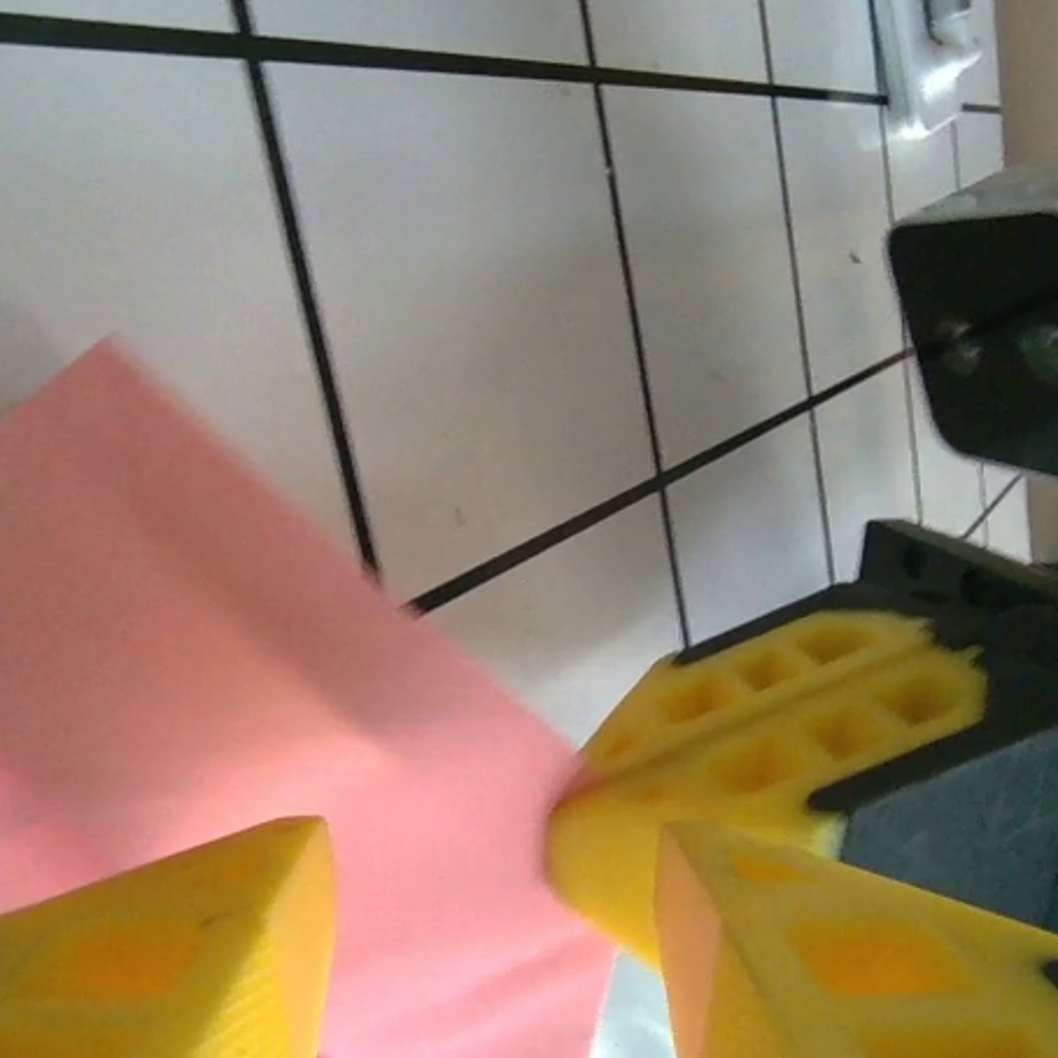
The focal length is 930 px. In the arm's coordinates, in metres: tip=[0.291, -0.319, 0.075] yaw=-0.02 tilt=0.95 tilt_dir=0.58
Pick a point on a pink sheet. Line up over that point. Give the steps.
Pink sheet: at (147, 669)
Going straight down, the gripper lands at: (263, 798)
Offset right in the image ≈ -0.010 m
Offset up in the image ≈ 0.017 m
Image right, in the arm's axes = (cos(yaw), sin(yaw)) = (cos(-0.02), sin(-0.02)) = (1.000, -0.020)
Image up, in the arm's axes = (-sin(yaw), cos(yaw)) = (0.020, 1.000)
Move = offset right × image right + offset up × image up = -0.010 × (1.000, -0.020) + 0.017 × (0.020, 1.000) = (-0.010, 0.017) m
Goal = tip + move = (0.291, -0.319) + (-0.010, 0.017) = (0.281, -0.302) m
Distance to move = √((-0.010)² + 0.017²) = 0.01972 m
Already lined up (within 0.02 m)? 0.01972 < 0.02, so yes
